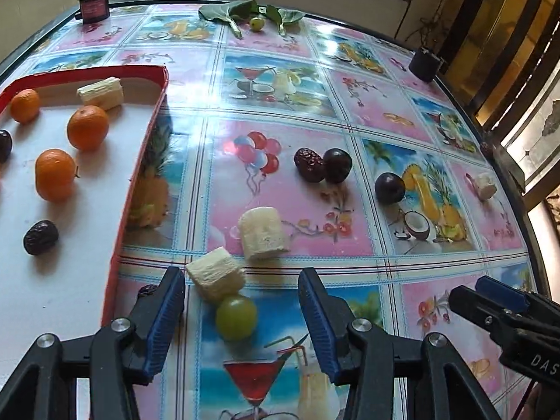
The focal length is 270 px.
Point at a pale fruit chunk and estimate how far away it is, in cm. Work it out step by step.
Position in the image: (216, 273)
Endpoints: (196, 287), (238, 263)
Apparent span = √((238 − 196)² + (287 − 263)²) = 48 px
Actual span ≈ 2.5 cm
Depth = focal length × actual span ÷ apparent span = 270 × 2.5 ÷ 48 = 14.1 cm
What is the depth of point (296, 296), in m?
0.16
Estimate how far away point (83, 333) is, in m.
0.12
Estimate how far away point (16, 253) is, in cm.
14.0
